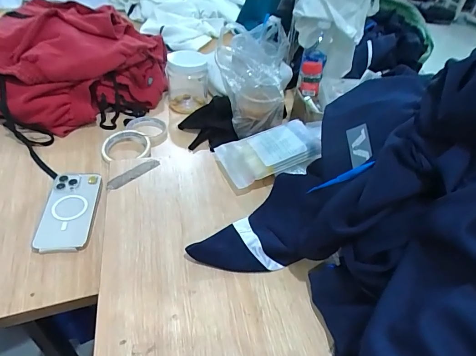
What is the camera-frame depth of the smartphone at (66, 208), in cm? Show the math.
Edge pixels: (77, 174), (57, 251)
Real size across the line of sight ≈ 13.3 cm
Apparent size = √((77 − 57)² + (251 − 174)²) = 80 px
Focal length ≈ 330 px
Distance from the camera = focal length × real size / apparent size = 330 × 13.3 / 80 = 54.9 cm
